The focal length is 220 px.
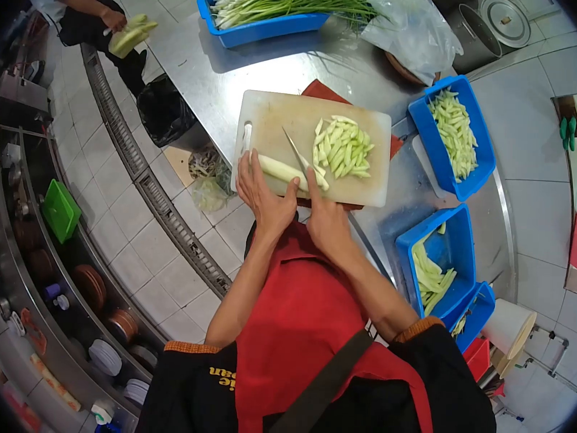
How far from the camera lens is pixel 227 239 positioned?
1411mm

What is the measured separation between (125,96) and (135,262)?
1.26m

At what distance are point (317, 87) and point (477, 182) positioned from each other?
51.3 cm

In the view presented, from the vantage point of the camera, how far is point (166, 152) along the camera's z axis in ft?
4.22

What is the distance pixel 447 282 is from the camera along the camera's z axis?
0.54 meters

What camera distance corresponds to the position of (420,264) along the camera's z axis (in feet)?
1.72

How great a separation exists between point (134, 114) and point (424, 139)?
1681 millimetres

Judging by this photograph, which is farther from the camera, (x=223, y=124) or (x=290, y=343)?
(x=223, y=124)

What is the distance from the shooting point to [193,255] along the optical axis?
1.46 m

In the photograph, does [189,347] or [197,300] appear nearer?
[189,347]

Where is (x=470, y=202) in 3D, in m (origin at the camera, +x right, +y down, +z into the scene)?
(0.716, -0.054, 0.658)

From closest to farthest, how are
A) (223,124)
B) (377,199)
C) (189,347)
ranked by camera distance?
(189,347) < (223,124) < (377,199)

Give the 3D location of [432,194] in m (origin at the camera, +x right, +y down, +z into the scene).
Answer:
(0.411, -0.063, 0.535)

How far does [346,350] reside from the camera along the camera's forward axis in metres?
0.26

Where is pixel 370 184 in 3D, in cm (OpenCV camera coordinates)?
(18.5, -7.4, 47.9)

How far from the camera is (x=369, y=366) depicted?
0.19m

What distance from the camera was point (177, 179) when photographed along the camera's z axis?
4.360ft

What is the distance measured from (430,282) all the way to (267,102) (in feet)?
2.09

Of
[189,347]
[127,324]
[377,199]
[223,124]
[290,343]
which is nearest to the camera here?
[290,343]

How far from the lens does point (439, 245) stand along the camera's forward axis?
55.1 cm

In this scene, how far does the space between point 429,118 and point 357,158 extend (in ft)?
0.70

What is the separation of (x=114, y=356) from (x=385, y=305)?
147.9 centimetres
